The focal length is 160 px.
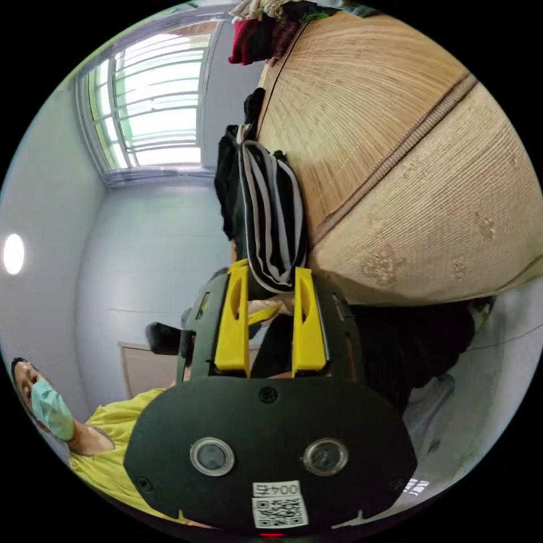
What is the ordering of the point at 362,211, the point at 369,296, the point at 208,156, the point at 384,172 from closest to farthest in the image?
the point at 384,172, the point at 362,211, the point at 369,296, the point at 208,156

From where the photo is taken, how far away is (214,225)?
2147mm

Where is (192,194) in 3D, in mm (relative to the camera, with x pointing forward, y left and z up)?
(2193, 1320, 1334)

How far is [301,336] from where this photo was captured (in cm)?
7.1

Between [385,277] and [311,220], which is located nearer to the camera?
[385,277]

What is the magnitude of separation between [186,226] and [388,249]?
244.9 centimetres

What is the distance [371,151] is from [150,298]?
2260 millimetres

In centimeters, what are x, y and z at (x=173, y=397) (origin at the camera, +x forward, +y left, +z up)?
(4.0, 3.6, -4.4)

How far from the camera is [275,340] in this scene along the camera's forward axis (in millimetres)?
369

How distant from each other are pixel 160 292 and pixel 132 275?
51.6 centimetres

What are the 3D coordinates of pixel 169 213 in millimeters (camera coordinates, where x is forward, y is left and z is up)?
(2003, 1578, 960)

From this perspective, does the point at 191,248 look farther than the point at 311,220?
Yes

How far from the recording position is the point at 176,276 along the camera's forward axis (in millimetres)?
1806

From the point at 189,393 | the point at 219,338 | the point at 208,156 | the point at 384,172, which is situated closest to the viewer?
the point at 189,393

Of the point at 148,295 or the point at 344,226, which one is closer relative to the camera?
the point at 344,226

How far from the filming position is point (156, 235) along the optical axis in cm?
185.8

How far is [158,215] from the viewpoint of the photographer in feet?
6.372

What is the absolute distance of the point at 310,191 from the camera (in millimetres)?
205

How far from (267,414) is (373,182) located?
0.538 ft

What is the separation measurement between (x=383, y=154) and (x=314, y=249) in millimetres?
138

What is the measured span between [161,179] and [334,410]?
3.333 metres

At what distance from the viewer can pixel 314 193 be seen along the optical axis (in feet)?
0.643

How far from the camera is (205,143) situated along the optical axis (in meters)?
1.644
